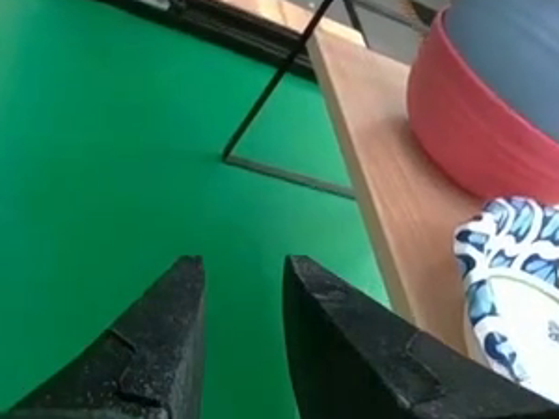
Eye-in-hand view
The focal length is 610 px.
Prompt: How far does the surface at (x=135, y=339) lie from the point of view of this shot?
A. 9 mm
B. 18 mm
C. 36 mm
D. 71 mm
Response: D

Prompt: Where along the depth axis is the surface at (x=148, y=200), counting from the camera?
A. 465 mm
B. 884 mm
C. 245 mm
D. 1678 mm
Response: A

Prompt: From where this photo was taken, how far away is the surface at (x=362, y=382)?
A. 37 mm
B. 75 mm
C. 18 mm
D. 153 mm
Response: B

Prompt: Tell me the distance from the camera to the surface at (x=217, y=99).
A. 1473 mm
B. 386 mm
C. 603 mm
D. 943 mm
Response: C

